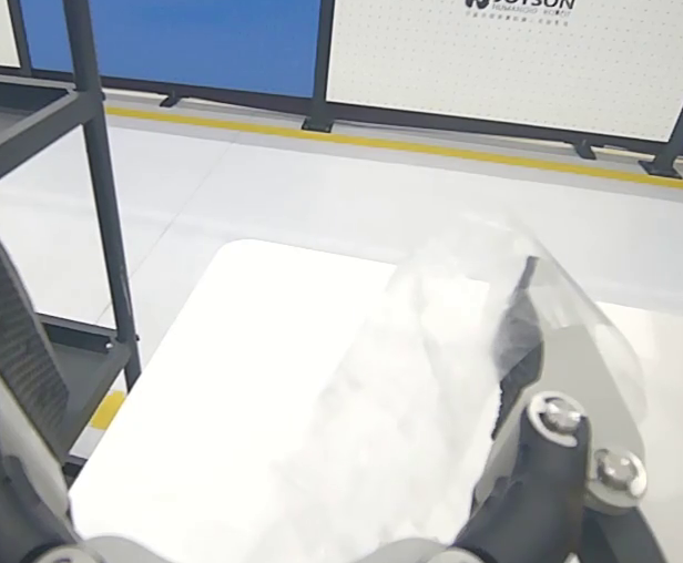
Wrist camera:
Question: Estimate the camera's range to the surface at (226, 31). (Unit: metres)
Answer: 2.193 metres

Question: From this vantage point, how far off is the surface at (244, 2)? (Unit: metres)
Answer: 2.119 metres

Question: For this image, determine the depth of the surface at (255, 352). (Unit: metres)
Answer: 0.393 metres

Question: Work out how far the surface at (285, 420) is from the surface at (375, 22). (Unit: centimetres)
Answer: 215.0 centimetres

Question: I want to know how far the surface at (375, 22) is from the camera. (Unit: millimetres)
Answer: 2150 millimetres

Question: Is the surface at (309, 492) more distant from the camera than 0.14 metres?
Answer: yes

